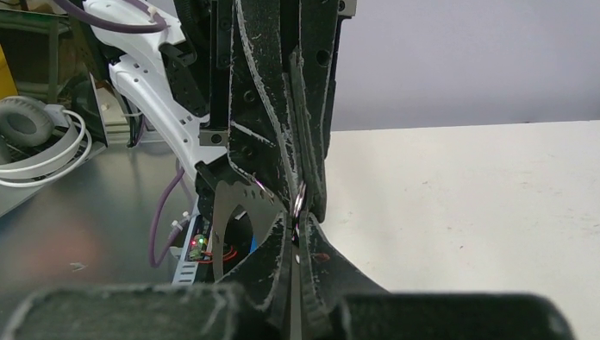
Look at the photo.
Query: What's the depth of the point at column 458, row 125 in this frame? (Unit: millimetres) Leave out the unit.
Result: 788
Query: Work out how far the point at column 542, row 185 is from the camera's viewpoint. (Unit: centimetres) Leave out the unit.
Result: 59.2
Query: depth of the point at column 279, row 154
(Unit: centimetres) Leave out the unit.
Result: 18.2
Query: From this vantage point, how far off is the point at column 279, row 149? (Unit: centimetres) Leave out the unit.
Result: 18.2
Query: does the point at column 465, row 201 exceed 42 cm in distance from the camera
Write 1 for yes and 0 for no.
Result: 1
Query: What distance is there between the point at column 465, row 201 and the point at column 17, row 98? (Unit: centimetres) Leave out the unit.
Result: 82.1
